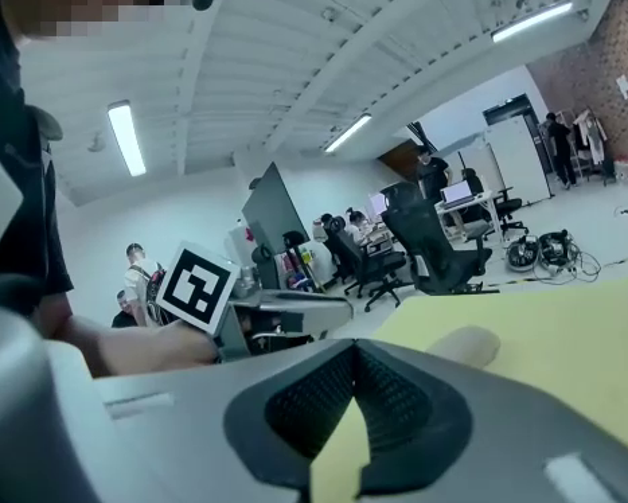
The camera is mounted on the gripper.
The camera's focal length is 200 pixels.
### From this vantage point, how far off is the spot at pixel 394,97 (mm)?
It's roughly 2812 millimetres from the lens.

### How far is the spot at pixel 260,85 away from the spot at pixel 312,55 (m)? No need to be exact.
Estimated: 0.70 metres.

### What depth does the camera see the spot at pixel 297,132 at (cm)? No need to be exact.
Close to 333 centimetres.

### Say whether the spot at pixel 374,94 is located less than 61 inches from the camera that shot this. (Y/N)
N

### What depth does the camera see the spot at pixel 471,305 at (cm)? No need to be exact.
The depth is 38 centimetres.

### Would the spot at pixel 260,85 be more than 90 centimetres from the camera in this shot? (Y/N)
Y

